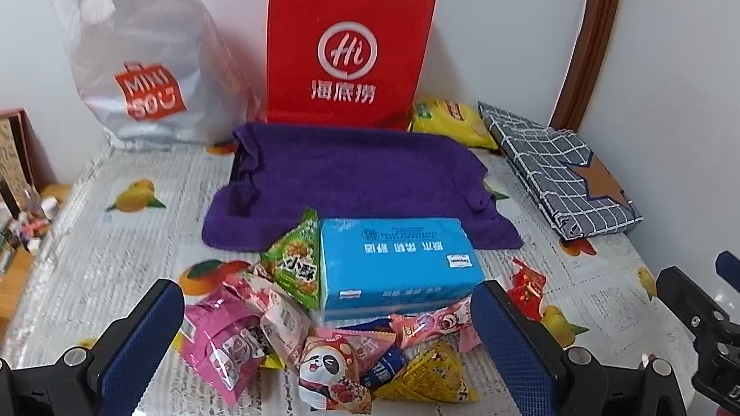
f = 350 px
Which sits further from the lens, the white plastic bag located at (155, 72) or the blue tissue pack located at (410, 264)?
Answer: The white plastic bag.
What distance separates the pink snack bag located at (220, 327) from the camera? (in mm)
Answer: About 227 mm from the camera.
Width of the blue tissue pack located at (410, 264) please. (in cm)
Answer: Looks like 9.2 cm.
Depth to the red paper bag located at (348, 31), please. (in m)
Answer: Approximately 0.440 m.
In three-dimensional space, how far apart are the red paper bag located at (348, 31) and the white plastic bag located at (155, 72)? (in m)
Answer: Around 0.266 m, point to point.
